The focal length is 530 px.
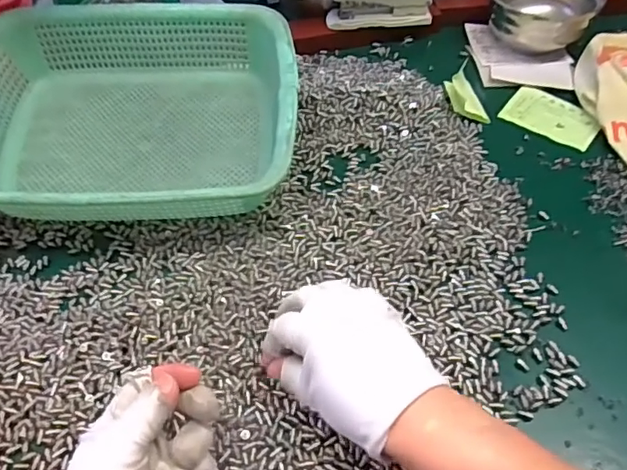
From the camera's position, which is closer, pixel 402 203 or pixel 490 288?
pixel 490 288

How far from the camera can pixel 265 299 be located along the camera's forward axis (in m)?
0.42

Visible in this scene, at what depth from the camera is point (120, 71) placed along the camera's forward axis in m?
0.55

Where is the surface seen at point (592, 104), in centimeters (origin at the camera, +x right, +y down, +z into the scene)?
(28.5, -13.3, 55.2)

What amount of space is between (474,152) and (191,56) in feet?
0.99

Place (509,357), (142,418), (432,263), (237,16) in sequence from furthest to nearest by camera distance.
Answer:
(237,16) → (432,263) → (509,357) → (142,418)

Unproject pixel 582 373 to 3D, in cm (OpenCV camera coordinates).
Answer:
(19.1, 9.9, 38.5)

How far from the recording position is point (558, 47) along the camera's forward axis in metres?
0.62

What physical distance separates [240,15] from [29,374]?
1.180ft

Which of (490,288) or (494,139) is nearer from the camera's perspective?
(490,288)

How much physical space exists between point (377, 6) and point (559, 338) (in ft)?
1.43

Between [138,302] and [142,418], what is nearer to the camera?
[142,418]

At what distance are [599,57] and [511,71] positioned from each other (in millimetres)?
88

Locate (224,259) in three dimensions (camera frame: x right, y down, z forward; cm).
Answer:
(-7.5, 2.1, 44.9)

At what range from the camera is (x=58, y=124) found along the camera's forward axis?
505mm

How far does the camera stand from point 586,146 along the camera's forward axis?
1.773ft

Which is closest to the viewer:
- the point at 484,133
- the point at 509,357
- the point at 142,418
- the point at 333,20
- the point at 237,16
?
the point at 142,418

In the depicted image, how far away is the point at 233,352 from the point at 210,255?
0.315 ft

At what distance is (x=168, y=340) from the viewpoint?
402 mm

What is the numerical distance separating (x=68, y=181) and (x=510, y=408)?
410mm

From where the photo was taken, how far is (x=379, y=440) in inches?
11.69

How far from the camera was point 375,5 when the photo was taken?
637 millimetres

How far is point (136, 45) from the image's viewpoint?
0.53m
